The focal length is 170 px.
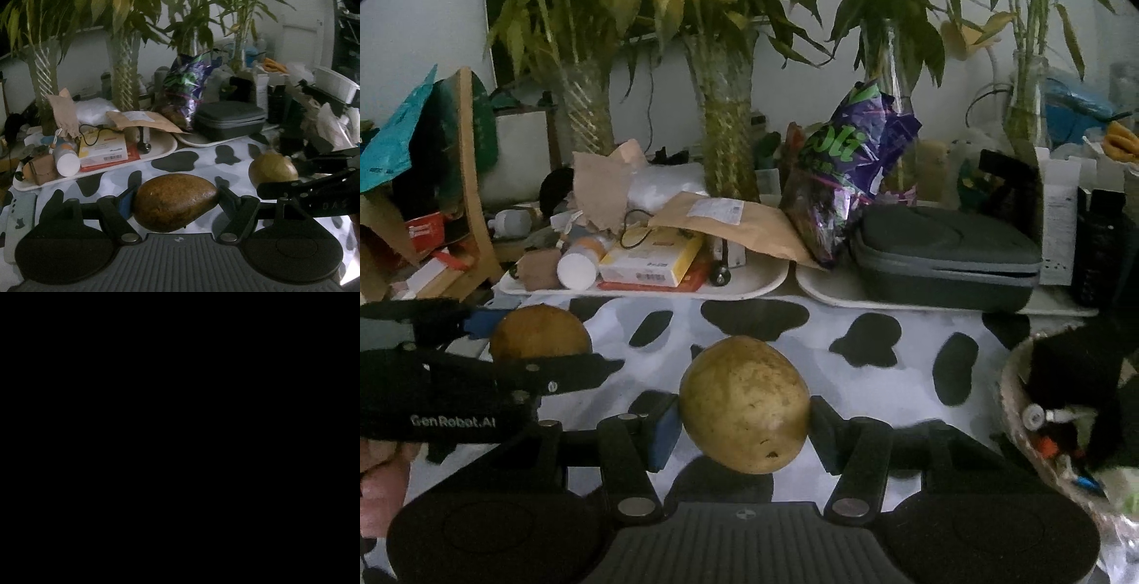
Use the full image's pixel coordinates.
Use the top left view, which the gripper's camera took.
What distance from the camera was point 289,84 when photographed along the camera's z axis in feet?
1.488

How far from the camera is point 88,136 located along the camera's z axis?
358 millimetres

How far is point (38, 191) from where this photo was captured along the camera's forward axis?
0.781 feet

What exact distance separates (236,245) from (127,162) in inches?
12.20

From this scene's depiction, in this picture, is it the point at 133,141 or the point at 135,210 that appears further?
the point at 133,141

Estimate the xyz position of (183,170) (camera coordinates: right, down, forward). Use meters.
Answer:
(0.010, 0.043, 0.340)

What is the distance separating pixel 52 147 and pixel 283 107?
0.705m

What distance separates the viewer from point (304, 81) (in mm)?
507

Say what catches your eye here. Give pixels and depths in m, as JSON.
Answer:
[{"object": "brown fruit", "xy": [176, 202], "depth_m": 0.114}, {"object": "yellow box", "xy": [103, 148], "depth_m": 0.341}, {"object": "white bottle", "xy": [66, 160], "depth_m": 0.279}, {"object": "white tray", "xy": [157, 150], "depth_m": 0.394}, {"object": "purple snack bag", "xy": [191, 78], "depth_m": 0.409}, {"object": "black-and-white spotted cloth", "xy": [202, 155], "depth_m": 0.387}]

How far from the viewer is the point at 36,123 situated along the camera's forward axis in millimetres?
458

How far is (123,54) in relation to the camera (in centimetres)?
35.9

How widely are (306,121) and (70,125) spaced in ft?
2.287

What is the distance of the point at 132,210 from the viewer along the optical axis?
0.117 m

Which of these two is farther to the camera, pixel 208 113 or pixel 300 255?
pixel 208 113

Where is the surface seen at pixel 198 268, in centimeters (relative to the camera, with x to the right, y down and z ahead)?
(0.7, 3.9, 4.5)

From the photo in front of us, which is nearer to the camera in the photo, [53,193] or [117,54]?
[53,193]

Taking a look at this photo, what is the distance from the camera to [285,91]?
0.471 m

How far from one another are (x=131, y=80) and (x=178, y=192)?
39.5 cm
